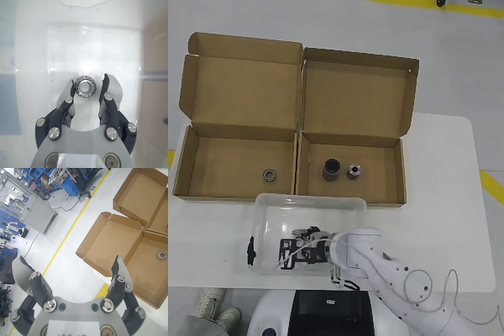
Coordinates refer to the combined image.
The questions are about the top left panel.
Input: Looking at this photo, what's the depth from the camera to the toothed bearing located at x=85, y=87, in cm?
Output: 12.8 cm.
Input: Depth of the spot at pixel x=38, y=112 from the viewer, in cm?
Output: 13.5 cm.
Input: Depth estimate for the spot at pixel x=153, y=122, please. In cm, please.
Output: 11.6 cm.
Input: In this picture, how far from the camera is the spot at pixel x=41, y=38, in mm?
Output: 121 mm.
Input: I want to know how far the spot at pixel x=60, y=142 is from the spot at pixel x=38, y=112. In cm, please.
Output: 10.2 cm.
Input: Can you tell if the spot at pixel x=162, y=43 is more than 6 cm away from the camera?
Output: Yes.
